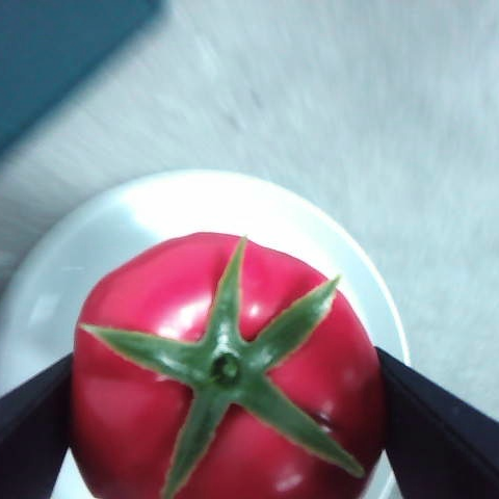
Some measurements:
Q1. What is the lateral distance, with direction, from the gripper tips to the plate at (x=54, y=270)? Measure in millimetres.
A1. left: 81 mm

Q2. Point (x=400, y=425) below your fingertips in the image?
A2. yes

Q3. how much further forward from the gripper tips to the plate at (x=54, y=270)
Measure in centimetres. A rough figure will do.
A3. about 10 cm

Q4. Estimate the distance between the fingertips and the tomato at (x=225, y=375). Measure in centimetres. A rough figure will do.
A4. about 2 cm

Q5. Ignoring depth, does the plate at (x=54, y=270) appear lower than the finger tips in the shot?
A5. no

